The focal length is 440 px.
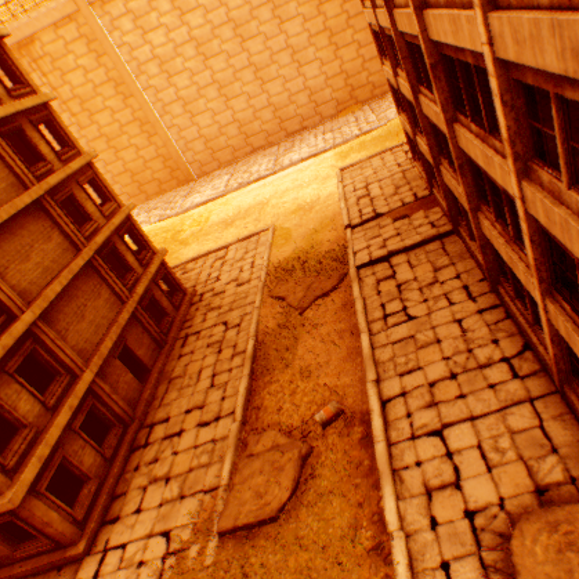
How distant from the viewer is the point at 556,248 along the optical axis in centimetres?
876

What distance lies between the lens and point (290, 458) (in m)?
13.7

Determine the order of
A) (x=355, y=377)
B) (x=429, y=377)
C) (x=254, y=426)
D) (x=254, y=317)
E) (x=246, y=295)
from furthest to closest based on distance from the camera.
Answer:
(x=246, y=295) → (x=254, y=317) → (x=254, y=426) → (x=355, y=377) → (x=429, y=377)

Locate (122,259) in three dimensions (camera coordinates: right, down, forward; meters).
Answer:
(-8.28, -1.59, 23.85)

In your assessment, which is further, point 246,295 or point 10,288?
point 246,295

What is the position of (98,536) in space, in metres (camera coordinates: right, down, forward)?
(-6.22, 8.26, 16.06)

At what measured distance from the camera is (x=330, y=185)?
32.1 meters

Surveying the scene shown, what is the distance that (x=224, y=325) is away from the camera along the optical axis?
23.7m

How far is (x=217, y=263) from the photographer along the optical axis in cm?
3110

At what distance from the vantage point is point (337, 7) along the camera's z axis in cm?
4021

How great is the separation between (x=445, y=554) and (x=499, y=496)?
1.81 metres

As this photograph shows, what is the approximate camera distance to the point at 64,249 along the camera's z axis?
2031 cm

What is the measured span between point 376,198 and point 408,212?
3.61 m

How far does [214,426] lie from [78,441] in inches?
187

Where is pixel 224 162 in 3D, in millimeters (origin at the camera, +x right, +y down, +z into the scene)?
(-6674, -13803, 48850)

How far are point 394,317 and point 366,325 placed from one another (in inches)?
44.4

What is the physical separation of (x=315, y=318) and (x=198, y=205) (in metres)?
24.4

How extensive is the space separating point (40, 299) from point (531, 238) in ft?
54.9

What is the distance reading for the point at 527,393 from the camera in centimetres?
1157

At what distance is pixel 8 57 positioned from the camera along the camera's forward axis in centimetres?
2165

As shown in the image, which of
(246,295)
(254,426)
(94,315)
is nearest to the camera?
(254,426)

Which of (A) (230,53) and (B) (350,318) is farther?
(A) (230,53)

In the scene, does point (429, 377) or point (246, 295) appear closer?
point (429, 377)
